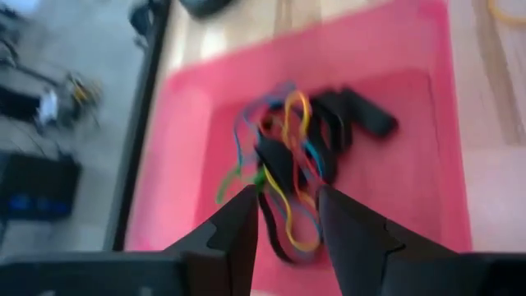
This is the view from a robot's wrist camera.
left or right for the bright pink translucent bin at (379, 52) right
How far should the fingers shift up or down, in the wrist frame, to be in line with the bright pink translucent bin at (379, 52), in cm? 5.7 up
